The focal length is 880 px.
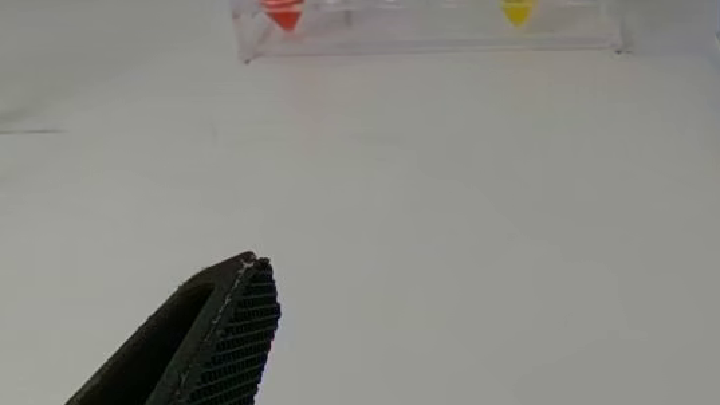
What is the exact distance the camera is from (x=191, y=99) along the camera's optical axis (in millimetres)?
534

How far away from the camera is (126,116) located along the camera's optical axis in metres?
0.525

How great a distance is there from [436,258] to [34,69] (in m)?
0.337

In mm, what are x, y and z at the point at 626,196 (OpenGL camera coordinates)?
(123, 4, -392)

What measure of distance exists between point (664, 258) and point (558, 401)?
96 millimetres

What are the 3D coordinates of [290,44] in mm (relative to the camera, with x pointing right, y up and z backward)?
(-39, 96, -577)

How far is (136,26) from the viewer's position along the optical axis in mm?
648

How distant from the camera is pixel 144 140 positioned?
49.7 centimetres

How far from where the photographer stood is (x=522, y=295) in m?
0.340

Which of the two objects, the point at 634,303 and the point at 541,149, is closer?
the point at 634,303

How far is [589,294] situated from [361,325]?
90 mm

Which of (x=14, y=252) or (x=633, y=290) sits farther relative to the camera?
(x=14, y=252)

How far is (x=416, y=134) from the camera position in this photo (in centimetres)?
46.8

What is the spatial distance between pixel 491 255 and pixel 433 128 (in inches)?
4.83

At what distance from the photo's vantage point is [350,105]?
50.5 cm

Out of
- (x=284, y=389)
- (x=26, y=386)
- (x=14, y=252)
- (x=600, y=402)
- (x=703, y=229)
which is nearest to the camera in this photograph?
(x=600, y=402)

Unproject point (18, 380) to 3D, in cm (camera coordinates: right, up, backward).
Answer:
(-12.1, -6.6, -34.1)

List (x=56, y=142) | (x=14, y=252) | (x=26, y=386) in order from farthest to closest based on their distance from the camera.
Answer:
1. (x=56, y=142)
2. (x=14, y=252)
3. (x=26, y=386)

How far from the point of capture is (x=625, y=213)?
380 mm

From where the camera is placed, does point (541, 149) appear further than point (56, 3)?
No

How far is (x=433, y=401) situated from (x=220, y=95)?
0.287 m

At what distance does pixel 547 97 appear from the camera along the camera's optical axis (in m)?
0.489

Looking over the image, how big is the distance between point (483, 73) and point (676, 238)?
19.9 centimetres
